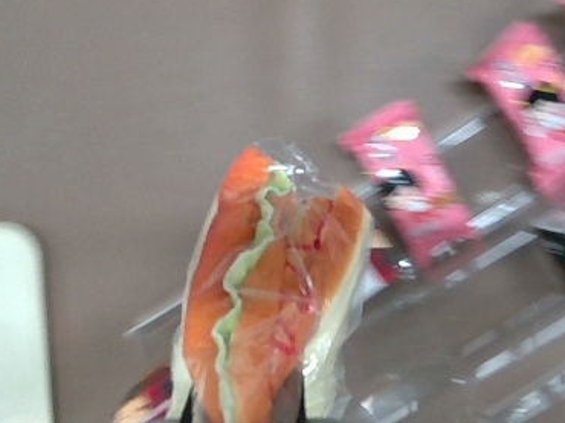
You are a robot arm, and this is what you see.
<question>What's the depth to the spot at (209,12)?</question>
<answer>About 0.517 m</answer>
<question>Measure the spot at (209,12) to the spot at (333,2), straight line.</question>
<answer>About 0.110 m</answer>
<question>Kindly provide the distance between the spot at (454,326) and the spot at (154,16).</question>
<answer>About 0.384 m</answer>
<question>Is the spot at (426,232) nearer than 0.3 m to the camera or not?</question>
<answer>No</answer>
<question>What's the distance to the spot at (533,75) from the camera position?</question>
<answer>About 0.433 m</answer>
<question>Estimate depth: the spot at (385,48).</question>
<answer>About 0.506 m</answer>
